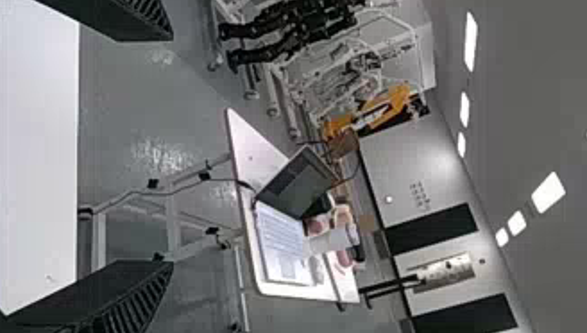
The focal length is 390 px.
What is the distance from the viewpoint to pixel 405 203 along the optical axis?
844.8 cm

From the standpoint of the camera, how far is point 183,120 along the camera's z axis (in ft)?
8.194

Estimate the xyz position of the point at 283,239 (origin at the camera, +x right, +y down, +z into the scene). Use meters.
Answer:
(-0.030, 0.236, 1.288)

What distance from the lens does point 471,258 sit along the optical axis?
8.378 metres

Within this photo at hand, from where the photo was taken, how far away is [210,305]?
6.841 feet

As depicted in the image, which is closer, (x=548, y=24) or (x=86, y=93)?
(x=86, y=93)

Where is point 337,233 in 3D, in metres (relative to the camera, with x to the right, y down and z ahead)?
(0.178, 0.267, 1.564)

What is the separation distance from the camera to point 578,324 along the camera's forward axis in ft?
17.226

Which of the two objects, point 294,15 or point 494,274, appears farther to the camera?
point 494,274

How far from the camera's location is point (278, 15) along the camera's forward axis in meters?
3.159

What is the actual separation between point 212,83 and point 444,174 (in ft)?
21.447

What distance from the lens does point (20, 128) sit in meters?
0.465

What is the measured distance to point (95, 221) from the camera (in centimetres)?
147.2

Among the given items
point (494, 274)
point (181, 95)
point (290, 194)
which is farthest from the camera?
point (494, 274)

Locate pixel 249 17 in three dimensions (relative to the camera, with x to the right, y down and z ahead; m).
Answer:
(-0.465, -1.604, 4.119)

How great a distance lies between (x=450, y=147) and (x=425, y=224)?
178.9 cm

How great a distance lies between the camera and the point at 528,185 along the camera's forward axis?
520.6 cm

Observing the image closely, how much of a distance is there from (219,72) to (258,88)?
784 mm

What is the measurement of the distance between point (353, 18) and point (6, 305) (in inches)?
130.20

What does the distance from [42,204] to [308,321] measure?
3204mm

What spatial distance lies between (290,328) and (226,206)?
1.076 m

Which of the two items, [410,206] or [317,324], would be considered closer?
[317,324]

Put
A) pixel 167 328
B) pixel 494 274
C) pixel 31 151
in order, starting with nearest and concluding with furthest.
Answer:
pixel 31 151, pixel 167 328, pixel 494 274
